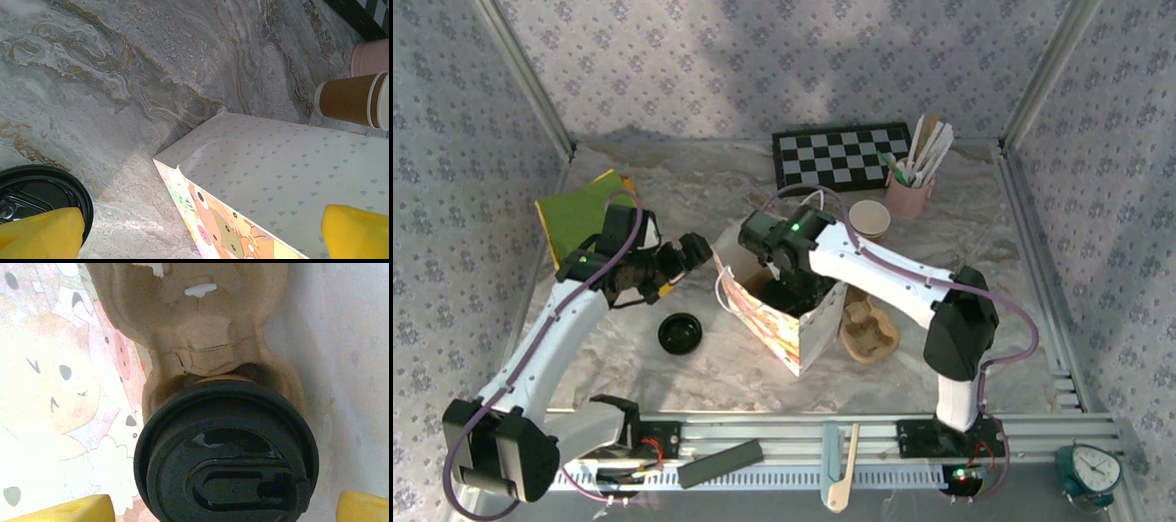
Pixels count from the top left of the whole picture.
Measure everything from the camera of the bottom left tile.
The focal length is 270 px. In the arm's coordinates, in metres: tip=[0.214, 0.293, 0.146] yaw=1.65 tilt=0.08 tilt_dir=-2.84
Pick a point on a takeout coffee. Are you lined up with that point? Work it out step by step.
Takeout coffee: at (225, 469)
Going straight down, the gripper lands at: (226, 470)
Gap right in the picture: about 0.000 m
Gap up in the picture: about 0.000 m
Picture right, in the arm's axes = (cos(yaw), sin(yaw)) = (cos(1.65), sin(1.65)) = (-0.079, 0.997)
Picture up, in the arm's axes = (-sin(yaw), cos(yaw)) = (-0.997, -0.079)
Move = gap right * picture right + gap up * picture up = 0.000 * (-0.079, 0.997) + 0.000 * (-0.997, -0.079) = (0.000, 0.000) m
Goal = tip + move = (0.214, 0.293) + (0.000, 0.000) = (0.214, 0.293) m
Distance to move = sqrt(0.000^2 + 0.000^2) = 0.000 m
Lined up (within 0.02 m)? 0.000 < 0.02, so yes
